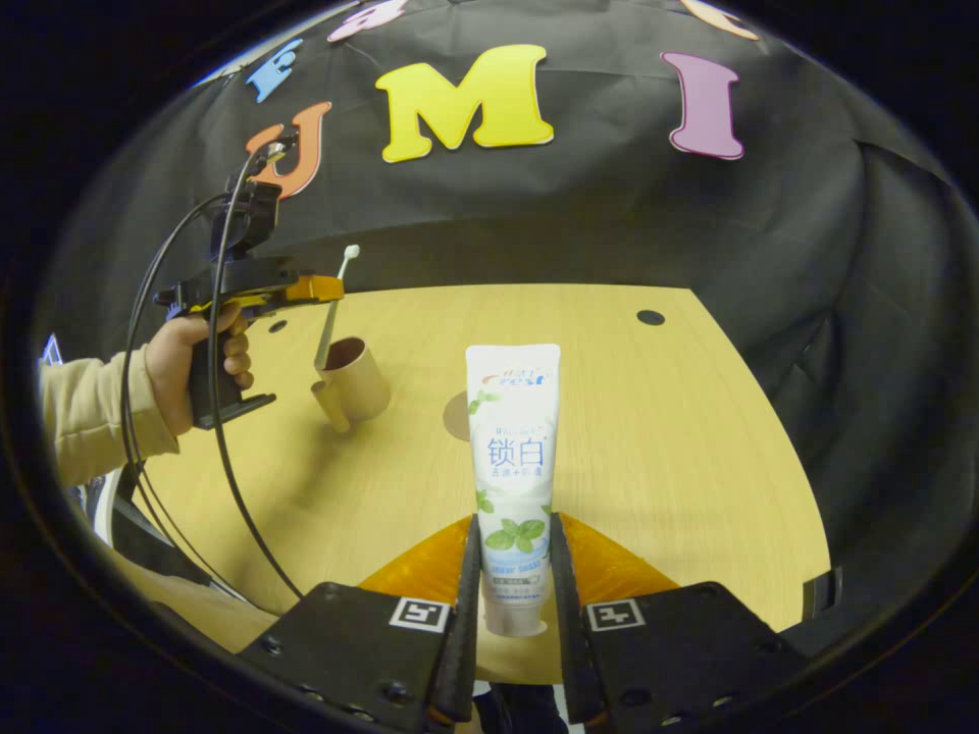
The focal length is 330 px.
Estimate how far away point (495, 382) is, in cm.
11.6
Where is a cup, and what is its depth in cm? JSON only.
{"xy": [354, 378], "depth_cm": 37.4}
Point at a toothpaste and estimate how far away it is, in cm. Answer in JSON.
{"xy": [513, 396], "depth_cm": 11.5}
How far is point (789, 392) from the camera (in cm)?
65.8
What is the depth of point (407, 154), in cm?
49.7
